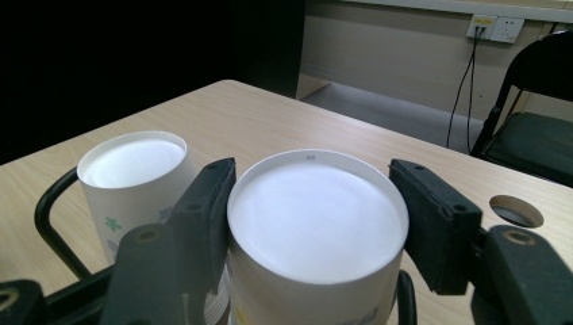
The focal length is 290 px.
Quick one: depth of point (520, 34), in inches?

42.9 inches

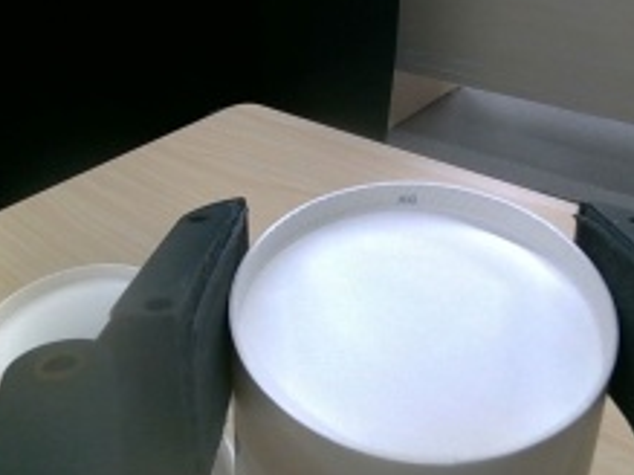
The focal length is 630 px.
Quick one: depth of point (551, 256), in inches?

3.6 inches

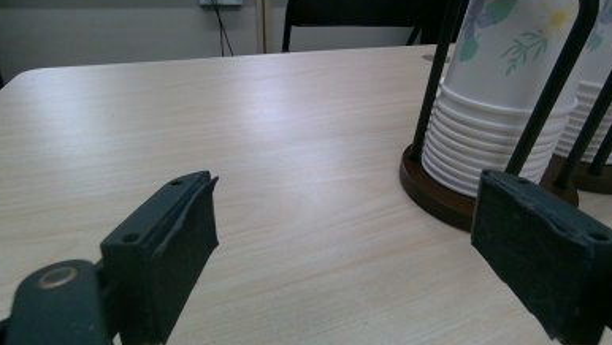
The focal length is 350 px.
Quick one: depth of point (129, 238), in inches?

2.6 inches

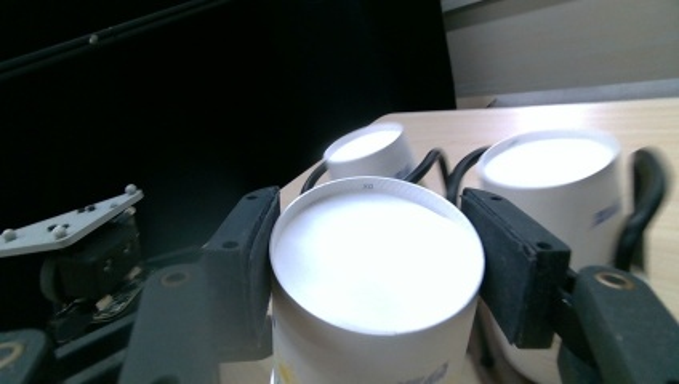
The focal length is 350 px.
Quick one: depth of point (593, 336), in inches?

2.3 inches

